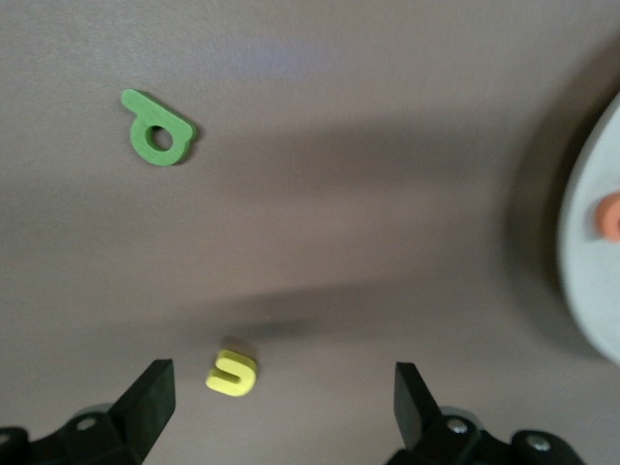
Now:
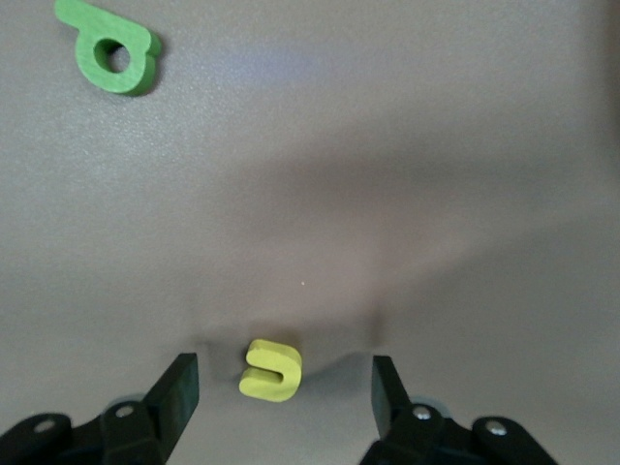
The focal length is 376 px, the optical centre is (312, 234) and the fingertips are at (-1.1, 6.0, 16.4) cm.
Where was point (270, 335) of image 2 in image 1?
[236, 347]
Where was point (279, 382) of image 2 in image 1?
[237, 383]
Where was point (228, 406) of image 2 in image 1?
[194, 394]
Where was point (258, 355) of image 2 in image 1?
[223, 362]
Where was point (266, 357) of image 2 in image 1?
[230, 365]
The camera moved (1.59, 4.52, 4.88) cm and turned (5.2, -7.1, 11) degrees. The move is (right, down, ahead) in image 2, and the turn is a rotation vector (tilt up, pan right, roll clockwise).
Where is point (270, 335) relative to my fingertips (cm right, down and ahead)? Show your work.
Match in image 1: (236, 347)
Lens distortion: small
With the camera's turn undone = (236, 347) rotated by (-5.2, 7.1, -11) degrees = (308, 392)
Parallax in y = 392 − 335 = 57 px
Pixels from centre = 392 − 234 = 158 px
Depth = (focal length × move down − pixels from centre × move ahead) ÷ parallax = (376 × 4.52 − 158 × 4.88) ÷ 57 = (1699.52 − 771.04) ÷ 57 = 928.48 ÷ 57 = 16.3 cm
Right of the camera = (x − centre x) × depth ÷ focal length = (270 − 312) × 16.3 ÷ 376 = -1.8 cm
Down from the camera = (y − centre y) × depth ÷ focal length = (335 − 234) × 16.3 ÷ 376 = 4.4 cm
From the fingertips = (right, down, depth) − fingertips = (-1.8, 4.4, 16.3) − (-1.1, 6.0, 16.4) = (-0.7, -1.6, -0.1) cm
Would the fingertips close on that exact spot? maybe
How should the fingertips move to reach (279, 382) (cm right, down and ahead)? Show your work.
Match in image 1: (237, 383)
Lens distortion: small
With the camera's turn undone = (237, 383) rotated by (-5.2, 7.1, -11) degrees = (316, 429)
Parallax in y = 429 − 382 = 47 px
Pixels from centre = 429 − 234 = 195 px
Depth = (focal length × move down − pixels from centre × move ahead) ÷ parallax = (376 × 4.52 − 195 × 4.88) ÷ 47 = (1699.52 − 951.6) ÷ 47 = 747.92 ÷ 47 = 15.9 cm
Right of the camera = (x − centre x) × depth ÷ focal length = (279 − 312) × 15.9 ÷ 376 = -1.4 cm
Down from the camera = (y − centre y) × depth ÷ focal length = (382 − 234) × 15.9 ÷ 376 = 6.3 cm
From the fingertips = (right, down, depth) − fingertips = (-1.4, 6.3, 15.9) − (-1.1, 6.0, 16.4) = (-0.3, 0.3, -0.5) cm
Would the fingertips close on that exact spot? yes
